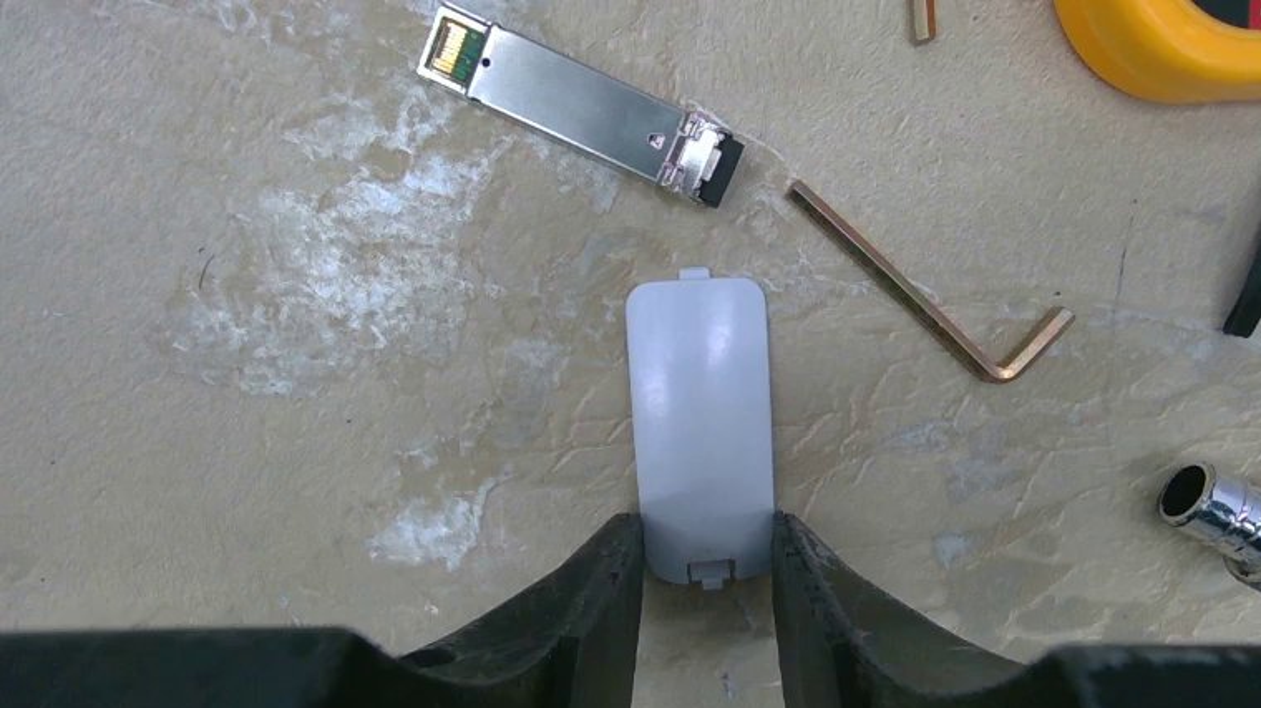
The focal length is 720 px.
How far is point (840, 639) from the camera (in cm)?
8.1
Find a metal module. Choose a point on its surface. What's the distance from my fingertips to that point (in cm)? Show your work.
Where the fingertips would meet: pixel (707, 535), depth ≈ 14.8 cm
Metal module: pixel (581, 101), depth ≈ 12.5 cm
Ahead = object depth - fingertip depth = 12.5 - 14.8 = -2.3 cm
Right of the fingertips ≈ -2.2 cm
Down from the fingertips ≈ -7.9 cm
Total distance = √(ahead² + right² + down²) = √((-2.3)² + (-2.2)² + (-7.9)²) = 8.5 cm
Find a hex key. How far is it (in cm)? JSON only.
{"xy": [929, 307], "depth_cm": 14.3}
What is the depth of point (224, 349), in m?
0.14
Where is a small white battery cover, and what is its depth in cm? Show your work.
Pixel: (701, 415)
Edge pixels: (693, 267), (709, 588)
Size in the image = √((709 - 693)² + (588 - 267)²) = 321 px
True size ≈ 6.6 cm
Distance = focal length × true size / size in the image = 720 × 6.6 / 321 = 14.8 cm
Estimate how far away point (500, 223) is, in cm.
13.7
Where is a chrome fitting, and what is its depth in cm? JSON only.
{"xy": [1256, 526], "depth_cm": 14.4}
